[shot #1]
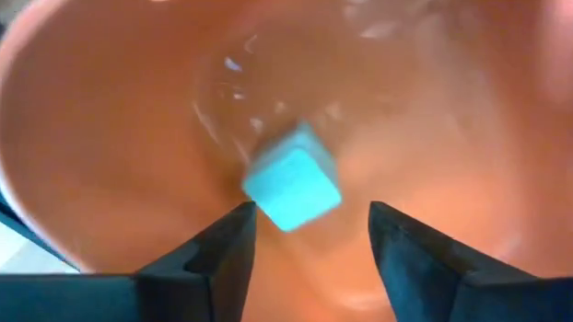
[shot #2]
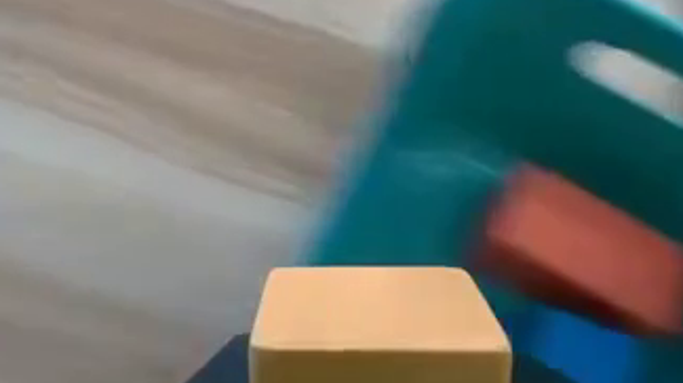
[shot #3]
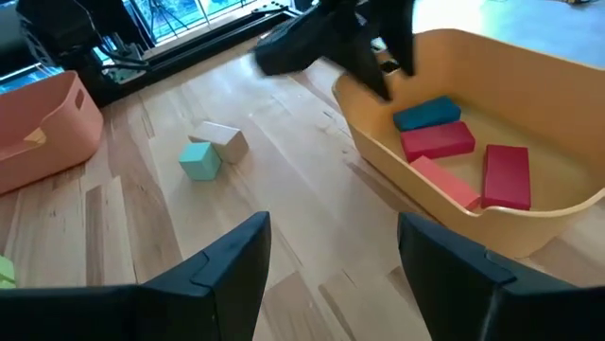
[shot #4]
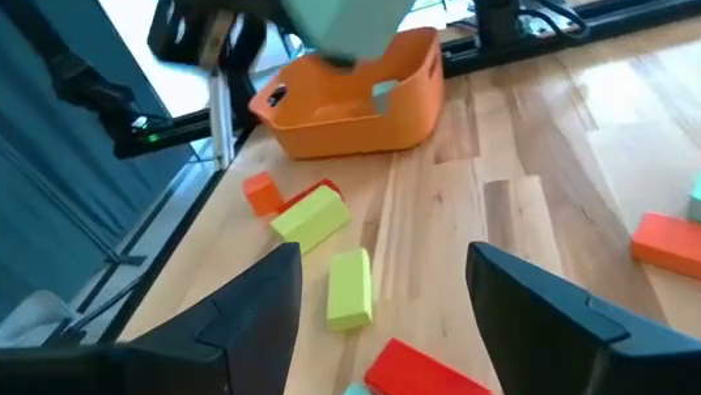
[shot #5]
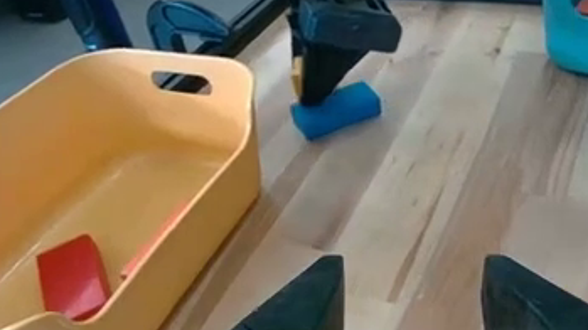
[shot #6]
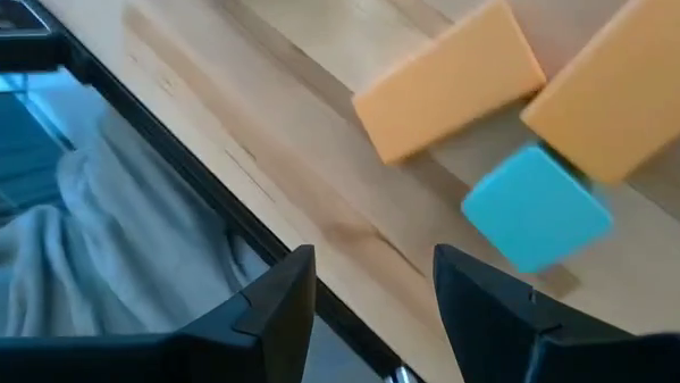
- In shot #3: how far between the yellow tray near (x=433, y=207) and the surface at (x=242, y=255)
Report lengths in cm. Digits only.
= 19.6
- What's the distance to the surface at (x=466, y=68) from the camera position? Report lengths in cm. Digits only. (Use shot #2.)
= 20.2
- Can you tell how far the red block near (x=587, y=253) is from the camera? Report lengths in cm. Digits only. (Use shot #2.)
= 21.2
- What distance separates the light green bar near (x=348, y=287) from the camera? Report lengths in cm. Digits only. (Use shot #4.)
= 30.2
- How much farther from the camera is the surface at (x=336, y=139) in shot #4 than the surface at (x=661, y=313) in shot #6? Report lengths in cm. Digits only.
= 32.6
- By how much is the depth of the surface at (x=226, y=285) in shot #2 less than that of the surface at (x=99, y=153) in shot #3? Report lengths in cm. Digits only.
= 20.8
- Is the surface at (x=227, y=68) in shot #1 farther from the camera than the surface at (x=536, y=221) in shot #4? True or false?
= False
